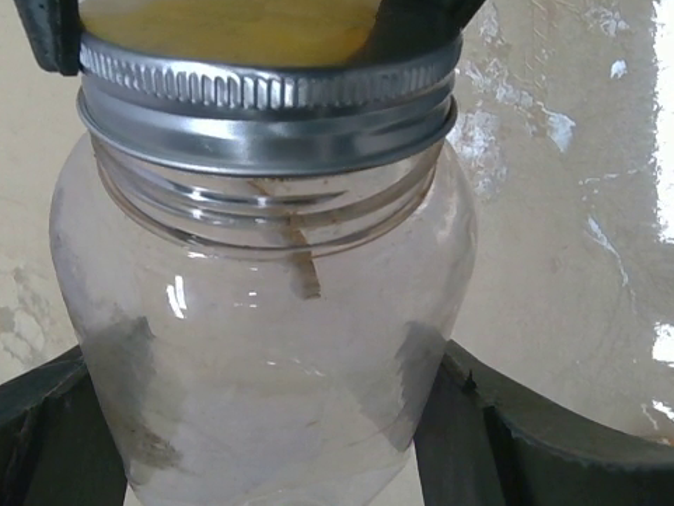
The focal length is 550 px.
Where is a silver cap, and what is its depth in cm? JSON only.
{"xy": [203, 115], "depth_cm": 5.8}
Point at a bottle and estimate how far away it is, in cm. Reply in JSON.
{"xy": [262, 220], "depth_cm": 6.4}
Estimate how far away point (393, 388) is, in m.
0.094
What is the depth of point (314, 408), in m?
0.086
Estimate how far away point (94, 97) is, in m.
0.066
